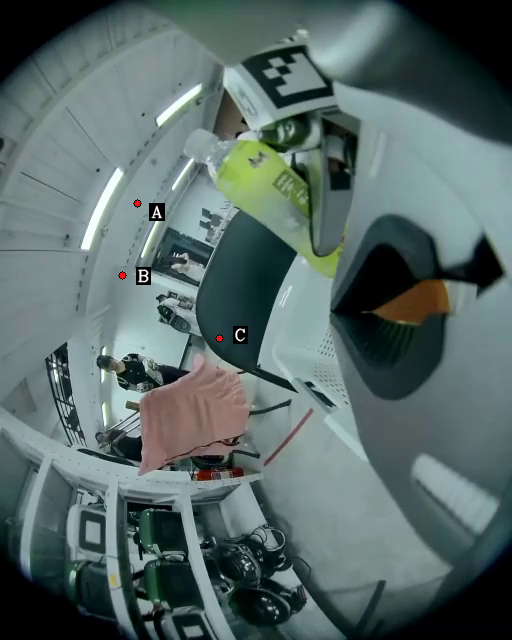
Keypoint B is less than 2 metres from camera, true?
Nope

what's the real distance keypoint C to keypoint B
Straight line: 4.30 metres.

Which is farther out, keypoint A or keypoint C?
Keypoint A, by depth.

